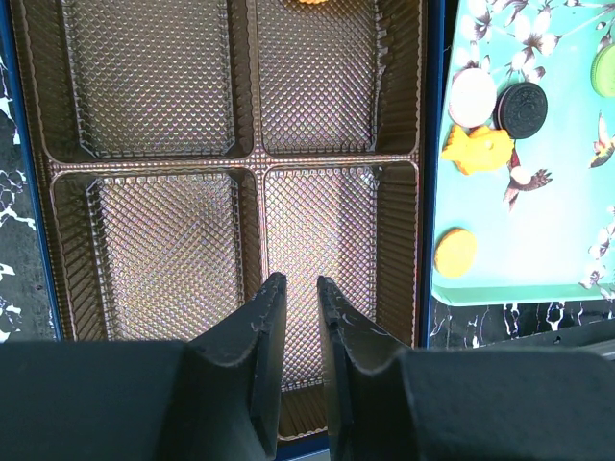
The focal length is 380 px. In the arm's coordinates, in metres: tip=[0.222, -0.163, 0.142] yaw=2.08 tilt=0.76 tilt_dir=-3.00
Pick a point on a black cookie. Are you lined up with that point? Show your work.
Black cookie: pixel (522, 108)
Spot straight below the gripper: (266, 248)
Gap right in the picture ~ 0.220 m
Gap up in the picture ~ 0.097 m
Picture right, in the arm's axes = (cos(yaw), sin(yaw)) = (cos(2.08), sin(2.08)) = (-0.487, 0.873)
Picture up, in the arm's axes = (-sin(yaw), cos(yaw)) = (-0.873, -0.487)
Move = gap right * picture right + gap up * picture up = 0.220 * (-0.487, 0.873) + 0.097 * (-0.873, -0.487) = (-0.192, 0.145) m
New position = tip + move = (0.222, -0.163) + (-0.192, 0.145) = (0.030, -0.018) m
Distance to move = sqrt((-0.192)**2 + 0.145**2) = 0.241 m
Lined up (within 0.02 m)? 0.241 >= 0.02, so no
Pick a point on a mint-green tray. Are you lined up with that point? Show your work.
Mint-green tray: pixel (532, 256)
Spot straight below the gripper: (266, 248)
Gap right in the picture ~ 0.273 m
Gap up in the picture ~ -0.034 m
Picture right, in the arm's axes = (cos(yaw), sin(yaw)) = (cos(2.08), sin(2.08)) = (-0.487, 0.873)
Picture up, in the arm's axes = (-sin(yaw), cos(yaw)) = (-0.873, -0.487)
Move = gap right * picture right + gap up * picture up = 0.273 * (-0.487, 0.873) + (-0.034) * (-0.873, -0.487) = (-0.103, 0.255) m
New position = tip + move = (0.222, -0.163) + (-0.103, 0.255) = (0.119, 0.092) m
Distance to move = sqrt((-0.103)**2 + 0.255**2) = 0.275 m
Lined up (within 0.02 m)? 0.275 >= 0.02, so no
